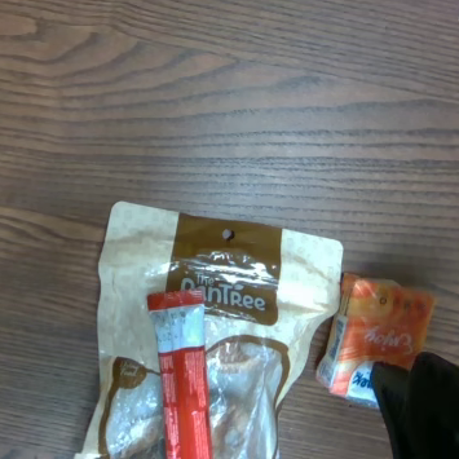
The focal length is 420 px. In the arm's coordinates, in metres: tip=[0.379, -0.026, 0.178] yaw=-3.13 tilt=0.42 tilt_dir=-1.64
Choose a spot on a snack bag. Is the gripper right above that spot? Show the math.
Snack bag: pixel (383, 316)
Going straight down, the gripper lands at: (168, 273)
Gap right in the picture ≈ 0.132 m
Gap up in the picture ≈ -0.026 m
Picture right, in the arm's axes = (cos(yaw), sin(yaw)) = (cos(-3.13), sin(-3.13)) = (-1.000, -0.012)
Picture up, in the arm's axes = (-sin(yaw), cos(yaw)) = (0.012, -1.000)
Move = gap right × picture right + gap up × picture up = 0.132 × (-1.000, -0.012) + (-0.026) × (0.012, -1.000) = (-0.132, 0.024) m
New position = tip + move = (0.379, -0.026) + (-0.132, 0.024) = (0.247, -0.002) m
Length of the move = √((-0.132)² + 0.024²) = 0.134 m
Lined up (within 0.02 m)? 0.134 ≥ 0.02, so no
